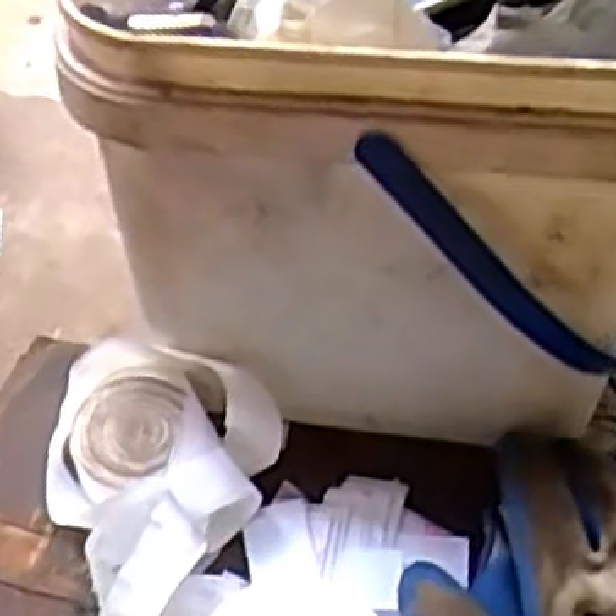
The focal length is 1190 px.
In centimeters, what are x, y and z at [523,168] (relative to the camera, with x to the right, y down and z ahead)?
(6.2, -4.0, 35.5)

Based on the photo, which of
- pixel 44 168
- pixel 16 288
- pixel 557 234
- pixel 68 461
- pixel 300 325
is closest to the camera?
pixel 557 234

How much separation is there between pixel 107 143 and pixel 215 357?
119 mm

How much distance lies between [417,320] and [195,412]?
0.344 feet

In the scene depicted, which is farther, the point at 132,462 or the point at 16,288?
the point at 16,288

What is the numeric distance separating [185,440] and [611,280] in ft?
0.55

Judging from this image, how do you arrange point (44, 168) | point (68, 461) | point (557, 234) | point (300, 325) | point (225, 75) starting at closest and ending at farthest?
point (225, 75)
point (557, 234)
point (300, 325)
point (68, 461)
point (44, 168)

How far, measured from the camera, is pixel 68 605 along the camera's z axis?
442 mm

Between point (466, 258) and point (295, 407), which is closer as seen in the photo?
point (466, 258)

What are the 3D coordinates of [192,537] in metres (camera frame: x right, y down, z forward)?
(-0.041, 0.081, 0.419)

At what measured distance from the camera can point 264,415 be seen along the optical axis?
1.488 feet

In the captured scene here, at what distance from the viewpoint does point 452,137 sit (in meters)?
0.35

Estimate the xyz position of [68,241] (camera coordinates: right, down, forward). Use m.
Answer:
(-0.352, -0.098, 1.736)

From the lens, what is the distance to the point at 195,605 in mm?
442

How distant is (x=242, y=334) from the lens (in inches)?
17.50

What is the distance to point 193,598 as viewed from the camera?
445mm

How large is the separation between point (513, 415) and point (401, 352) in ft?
0.18

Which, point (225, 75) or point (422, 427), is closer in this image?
point (225, 75)

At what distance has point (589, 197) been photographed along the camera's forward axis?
362 millimetres

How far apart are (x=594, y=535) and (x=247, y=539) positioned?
0.13 m

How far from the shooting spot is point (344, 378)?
1.501 ft

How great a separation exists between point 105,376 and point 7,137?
4.943 feet

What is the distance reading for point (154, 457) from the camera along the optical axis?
1.496ft
